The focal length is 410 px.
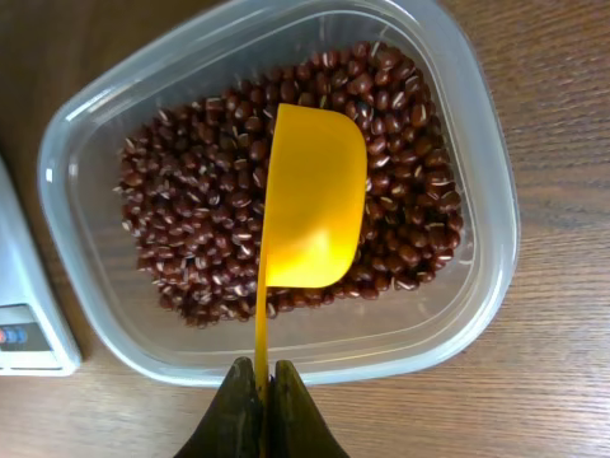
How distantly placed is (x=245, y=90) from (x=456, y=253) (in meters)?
0.115

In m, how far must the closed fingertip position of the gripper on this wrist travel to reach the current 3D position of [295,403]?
0.026

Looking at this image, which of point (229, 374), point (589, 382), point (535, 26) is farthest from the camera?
point (589, 382)

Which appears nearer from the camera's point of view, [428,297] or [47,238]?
[428,297]

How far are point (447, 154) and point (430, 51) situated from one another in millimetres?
39

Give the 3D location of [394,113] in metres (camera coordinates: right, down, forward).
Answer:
(0.034, -0.045, 0.163)

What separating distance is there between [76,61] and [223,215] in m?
0.134

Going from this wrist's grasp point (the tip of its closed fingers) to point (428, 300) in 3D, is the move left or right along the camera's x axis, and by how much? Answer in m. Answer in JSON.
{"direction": "right", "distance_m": 0.064}

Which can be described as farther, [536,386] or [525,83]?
[536,386]

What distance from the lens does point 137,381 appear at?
0.276 meters

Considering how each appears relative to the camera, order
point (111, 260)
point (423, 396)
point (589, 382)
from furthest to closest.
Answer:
point (111, 260) > point (423, 396) > point (589, 382)

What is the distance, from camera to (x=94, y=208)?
0.247 metres

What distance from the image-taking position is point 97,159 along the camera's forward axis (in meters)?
0.233

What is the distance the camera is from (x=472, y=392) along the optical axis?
0.650 feet

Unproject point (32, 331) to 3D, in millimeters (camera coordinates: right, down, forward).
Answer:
(-190, 72, 271)

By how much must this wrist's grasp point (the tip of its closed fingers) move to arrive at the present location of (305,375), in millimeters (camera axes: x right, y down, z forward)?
(8, 40, 117)

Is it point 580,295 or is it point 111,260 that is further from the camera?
point 111,260

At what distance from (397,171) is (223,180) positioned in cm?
7.5

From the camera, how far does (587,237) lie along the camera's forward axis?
16.6 centimetres

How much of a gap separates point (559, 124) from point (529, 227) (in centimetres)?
4.0

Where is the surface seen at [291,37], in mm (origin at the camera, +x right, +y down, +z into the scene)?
(-6, -82, 175)

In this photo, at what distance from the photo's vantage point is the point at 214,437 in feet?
0.194

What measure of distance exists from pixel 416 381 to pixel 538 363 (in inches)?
2.09

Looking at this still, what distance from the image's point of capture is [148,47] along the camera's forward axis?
0.188 m

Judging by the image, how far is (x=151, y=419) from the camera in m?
0.283

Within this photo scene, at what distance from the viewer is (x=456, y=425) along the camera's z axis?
20.5 centimetres

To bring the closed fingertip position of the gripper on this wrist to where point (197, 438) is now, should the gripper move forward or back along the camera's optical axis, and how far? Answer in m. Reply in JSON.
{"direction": "back", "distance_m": 0.035}
